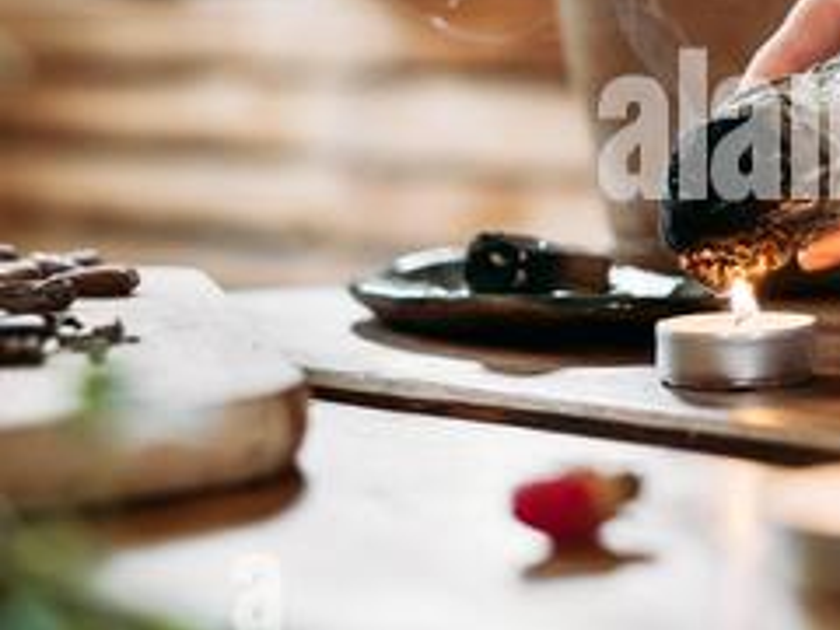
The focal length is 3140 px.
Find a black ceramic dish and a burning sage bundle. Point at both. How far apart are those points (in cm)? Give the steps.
Black ceramic dish: pixel (523, 313), depth: about 77.7 cm
Burning sage bundle: pixel (803, 162), depth: about 71.3 cm
Offset in the image plane: about 7.8 cm
Depth offset = 77.7 - 71.3 = 6.4 cm
Straight-line distance = sqrt(offset in the image plane^2 + depth offset^2) = sqrt(7.8^2 + 6.4^2) = 10.1 cm
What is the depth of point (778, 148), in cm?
70.6
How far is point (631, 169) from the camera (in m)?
0.904
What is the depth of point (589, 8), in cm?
89.2
